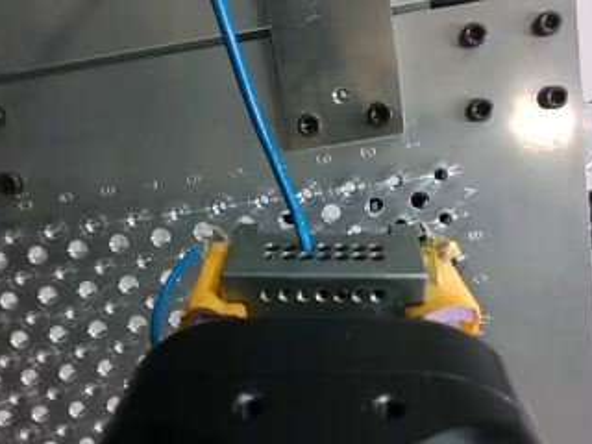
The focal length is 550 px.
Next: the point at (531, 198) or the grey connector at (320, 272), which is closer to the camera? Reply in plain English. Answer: Of the two, the point at (531, 198) and the grey connector at (320, 272), the one nearest the camera is the grey connector at (320, 272).
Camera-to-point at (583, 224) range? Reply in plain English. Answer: The distance between the lens and the point at (583, 224) is 0.242 m.
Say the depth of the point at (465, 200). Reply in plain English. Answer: The distance between the lens and the point at (465, 200) is 0.245 m.
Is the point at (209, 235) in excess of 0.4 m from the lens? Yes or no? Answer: no
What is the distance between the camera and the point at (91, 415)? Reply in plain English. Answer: Measured from the camera, the point at (91, 415) is 0.284 m away.
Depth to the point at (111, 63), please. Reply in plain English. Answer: Along the camera's viewing axis, the point at (111, 63) is 0.249 m out.
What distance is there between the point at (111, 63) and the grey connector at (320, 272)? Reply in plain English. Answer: Going straight from the point at (111, 63) to the grey connector at (320, 272) covers 0.176 m.
